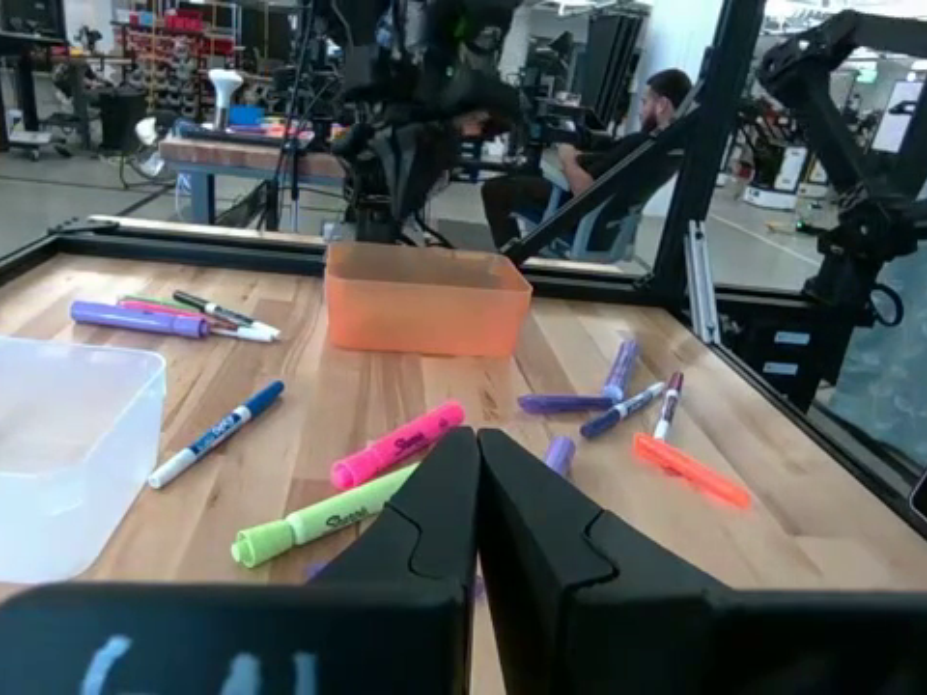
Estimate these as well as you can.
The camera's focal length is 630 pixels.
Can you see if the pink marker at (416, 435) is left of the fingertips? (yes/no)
Yes
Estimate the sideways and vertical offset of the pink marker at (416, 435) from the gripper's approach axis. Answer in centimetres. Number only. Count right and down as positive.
[-1.9, +14.0]
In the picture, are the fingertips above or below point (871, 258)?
Below
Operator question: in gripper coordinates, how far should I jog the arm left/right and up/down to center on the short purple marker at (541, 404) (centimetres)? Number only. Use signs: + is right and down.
[+7.9, +15.0]
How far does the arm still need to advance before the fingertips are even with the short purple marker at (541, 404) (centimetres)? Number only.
35.4
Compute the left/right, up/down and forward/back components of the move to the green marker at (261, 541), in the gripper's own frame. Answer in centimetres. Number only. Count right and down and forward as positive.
[-9.3, +13.9, +16.4]
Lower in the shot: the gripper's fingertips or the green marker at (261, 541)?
The green marker at (261, 541)
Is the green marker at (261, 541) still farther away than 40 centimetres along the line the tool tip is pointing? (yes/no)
No
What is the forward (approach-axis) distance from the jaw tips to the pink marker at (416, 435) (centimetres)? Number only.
28.0
